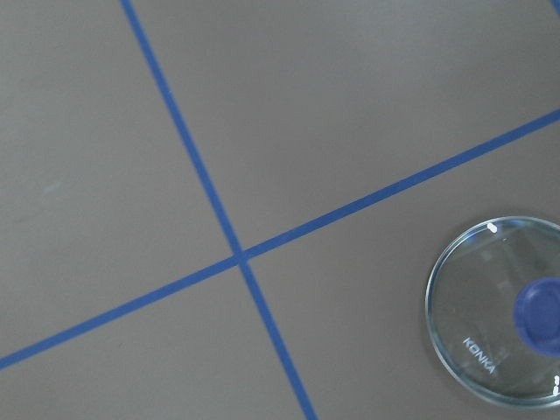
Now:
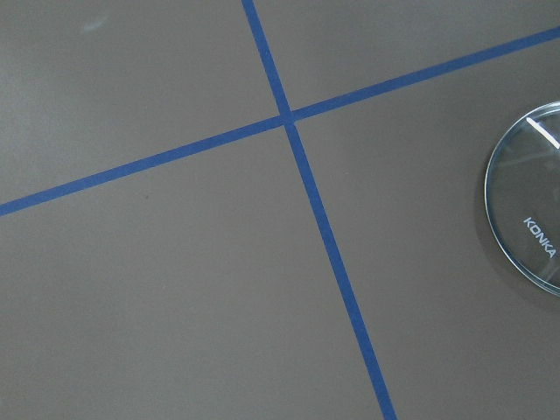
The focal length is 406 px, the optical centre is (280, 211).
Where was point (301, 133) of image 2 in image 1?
[255, 270]
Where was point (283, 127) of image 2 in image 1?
[237, 266]
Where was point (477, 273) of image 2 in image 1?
[428, 388]
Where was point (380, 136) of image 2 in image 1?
[328, 266]
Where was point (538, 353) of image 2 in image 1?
out of view
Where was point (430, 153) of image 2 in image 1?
[375, 278]
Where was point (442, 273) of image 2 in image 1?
[396, 391]
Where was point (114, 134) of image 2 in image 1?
[81, 288]
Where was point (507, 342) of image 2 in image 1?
out of view
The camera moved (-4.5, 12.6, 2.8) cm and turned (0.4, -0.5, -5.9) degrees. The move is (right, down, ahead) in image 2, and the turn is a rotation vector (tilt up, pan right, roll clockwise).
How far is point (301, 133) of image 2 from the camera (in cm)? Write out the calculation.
Match in image 1: (255, 270)
Lens distortion: small
With the camera's turn undone = (255, 270) rotated by (-0.4, 0.5, 5.9) degrees = (252, 270)
Disparity in y = 270 − 133 = 137 px
Pixels from centre = 270 − 211 = 59 px
Depth = (focal length × move down − pixels from centre × move ahead) ÷ disparity = (406 × 12.6 − 59 × 2.8) ÷ 137 = (5115.6 − 165.2) ÷ 137 = 4950.4 ÷ 137 = 36.1 cm
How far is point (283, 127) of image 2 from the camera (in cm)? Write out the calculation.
Match in image 1: (237, 266)
Lens distortion: small
With the camera's turn undone = (237, 266) rotated by (-0.4, 0.5, 5.9) degrees = (235, 264)
Disparity in y = 264 − 127 = 137 px
Pixels from centre = 264 − 211 = 53 px
Depth = (focal length × move down − pixels from centre × move ahead) ÷ disparity = (406 × 12.6 − 53 × 2.8) ÷ 137 = (5115.6 − 148.4) ÷ 137 = 4967.2 ÷ 137 = 36.3 cm
